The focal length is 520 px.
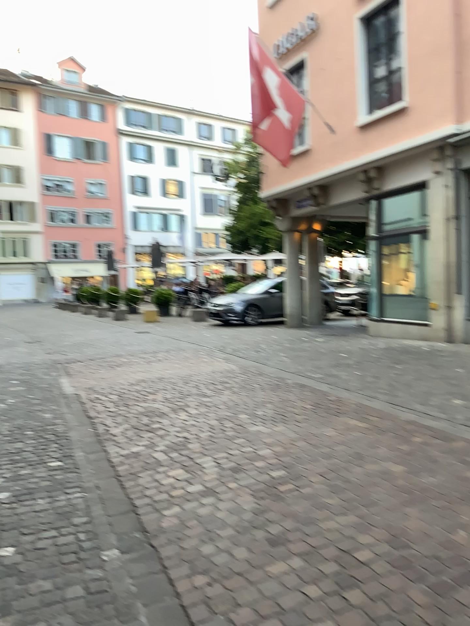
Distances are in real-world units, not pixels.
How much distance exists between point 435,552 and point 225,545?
0.99 meters

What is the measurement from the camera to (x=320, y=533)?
2.62 meters

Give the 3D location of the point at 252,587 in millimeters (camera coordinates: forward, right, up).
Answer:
(2223, 77, -1200)

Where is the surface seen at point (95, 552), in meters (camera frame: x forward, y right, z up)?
(2.61, -0.69, -1.24)

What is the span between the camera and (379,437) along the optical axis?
162 inches

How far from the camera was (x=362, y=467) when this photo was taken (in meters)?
3.48

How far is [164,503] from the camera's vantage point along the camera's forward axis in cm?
314

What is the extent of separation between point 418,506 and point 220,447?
1.66m

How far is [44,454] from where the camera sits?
165 inches

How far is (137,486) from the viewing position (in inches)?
135

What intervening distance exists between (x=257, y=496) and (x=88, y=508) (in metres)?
1.02

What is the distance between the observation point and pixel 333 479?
330 cm

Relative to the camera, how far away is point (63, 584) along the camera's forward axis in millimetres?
2326

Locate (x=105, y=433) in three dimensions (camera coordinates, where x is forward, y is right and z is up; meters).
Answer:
(4.73, -1.17, -1.15)

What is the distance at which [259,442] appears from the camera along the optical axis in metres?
4.14
